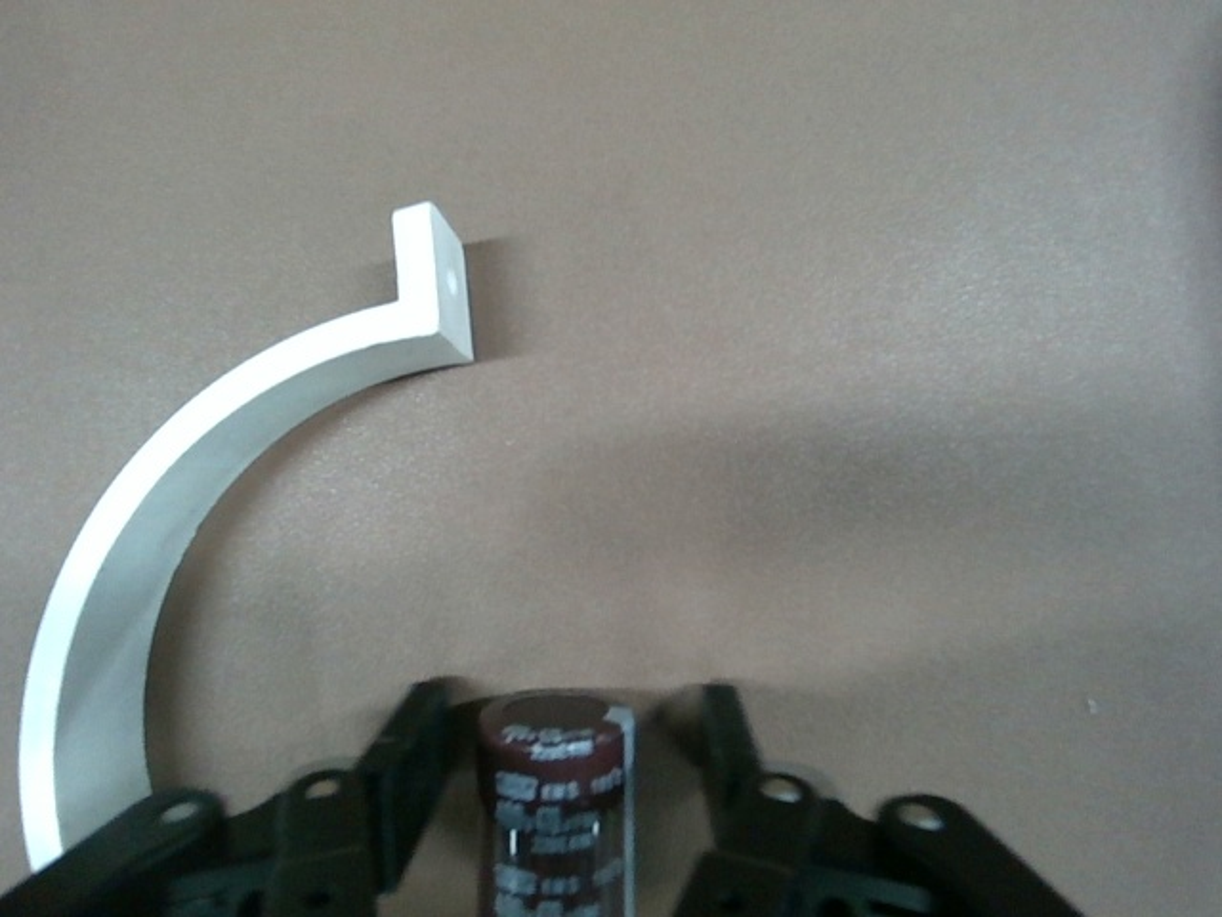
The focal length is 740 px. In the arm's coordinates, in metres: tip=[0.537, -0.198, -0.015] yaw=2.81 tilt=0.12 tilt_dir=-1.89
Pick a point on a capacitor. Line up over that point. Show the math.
Capacitor: at (558, 791)
Where the gripper would land: (570, 746)
Offset right in the picture ≈ 0.000 m
Offset up in the picture ≈ 0.005 m (as if seen from straight overhead; perspective puts the point's pixel below the landing spot)
Picture right, in the arm's axes = (cos(yaw), sin(yaw)) = (cos(2.81), sin(2.81)) = (-0.946, 0.326)
Picture up, in the arm's axes = (-sin(yaw), cos(yaw)) = (-0.326, -0.946)
Move = offset right * picture right + offset up * picture up = 0.000 * (-0.946, 0.326) + 0.005 * (-0.326, -0.946) = (-0.002, -0.005) m
Goal = tip + move = (0.537, -0.198) + (-0.002, -0.005) = (0.535, -0.203) m
Length of the move = sqrt((-0.002)^2 + (-0.005)^2) = 0.005 m
Already lined up (within 0.02 m)? 0.005 < 0.02, so yes
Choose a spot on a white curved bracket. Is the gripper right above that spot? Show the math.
White curved bracket: at (83, 707)
Where the gripper would land: (570, 746)
Offset right in the picture ≈ -0.090 m
Offset up in the picture ≈ 0.018 m
Picture right, in the arm's axes = (cos(yaw), sin(yaw)) = (cos(2.81), sin(2.81)) = (-0.946, 0.326)
Picture up, in the arm's axes = (-sin(yaw), cos(yaw)) = (-0.326, -0.946)
Move = offset right * picture right + offset up * picture up = -0.090 * (-0.946, 0.326) + 0.018 * (-0.326, -0.946) = (0.079, -0.046) m
Goal = tip + move = (0.537, -0.198) + (0.079, -0.046) = (0.616, -0.244) m
Length of the move = sqrt(0.079^2 + (-0.046)^2) = 0.091 m
Lined up (within 0.02 m)? 0.091 >= 0.02, so no
